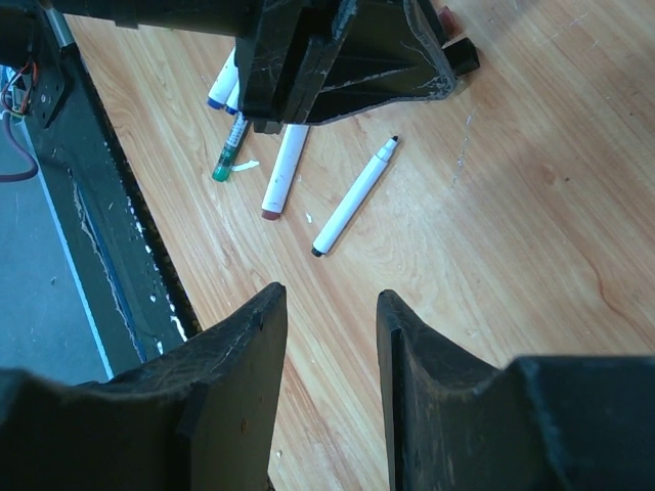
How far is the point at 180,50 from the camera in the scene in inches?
13.88

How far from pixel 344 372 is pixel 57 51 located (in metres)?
0.445

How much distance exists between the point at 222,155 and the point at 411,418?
273mm

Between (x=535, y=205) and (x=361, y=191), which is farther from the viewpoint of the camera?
(x=361, y=191)

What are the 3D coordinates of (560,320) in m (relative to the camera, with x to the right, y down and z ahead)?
(0.106, 0.034, 0.195)

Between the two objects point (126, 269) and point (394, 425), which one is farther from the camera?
point (126, 269)

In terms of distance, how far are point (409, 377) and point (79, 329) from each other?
47.7cm

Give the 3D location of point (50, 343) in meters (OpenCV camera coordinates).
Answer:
(-0.310, 0.110, 0.504)

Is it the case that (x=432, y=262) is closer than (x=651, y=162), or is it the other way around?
(x=651, y=162)

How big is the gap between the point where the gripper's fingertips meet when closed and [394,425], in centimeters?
6.1

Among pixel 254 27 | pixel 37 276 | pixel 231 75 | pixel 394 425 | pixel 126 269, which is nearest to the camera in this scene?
pixel 394 425

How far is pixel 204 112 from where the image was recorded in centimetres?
33.8

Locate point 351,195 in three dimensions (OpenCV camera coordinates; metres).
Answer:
(0.014, -0.028, 0.250)

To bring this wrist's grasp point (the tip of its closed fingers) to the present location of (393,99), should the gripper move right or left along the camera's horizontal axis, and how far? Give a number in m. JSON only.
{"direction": "right", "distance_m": 0.029}

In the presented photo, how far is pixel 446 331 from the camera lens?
228 millimetres

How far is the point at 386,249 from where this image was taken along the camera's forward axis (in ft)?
0.812

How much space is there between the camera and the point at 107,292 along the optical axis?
42.6cm

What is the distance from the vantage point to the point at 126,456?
5.2 centimetres

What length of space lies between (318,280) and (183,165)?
160 mm

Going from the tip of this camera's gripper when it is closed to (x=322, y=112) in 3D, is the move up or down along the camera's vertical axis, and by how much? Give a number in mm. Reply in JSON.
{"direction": "up", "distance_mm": 73}

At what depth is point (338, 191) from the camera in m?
0.265

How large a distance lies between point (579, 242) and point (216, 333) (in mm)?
164

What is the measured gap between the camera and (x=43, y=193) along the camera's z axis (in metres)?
0.503

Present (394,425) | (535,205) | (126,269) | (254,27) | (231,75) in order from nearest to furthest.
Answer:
(394,425) < (254,27) < (535,205) < (231,75) < (126,269)

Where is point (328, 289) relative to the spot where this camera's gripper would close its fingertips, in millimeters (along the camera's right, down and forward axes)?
(0, 10, 124)

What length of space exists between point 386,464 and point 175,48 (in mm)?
341

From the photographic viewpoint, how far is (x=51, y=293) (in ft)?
1.640
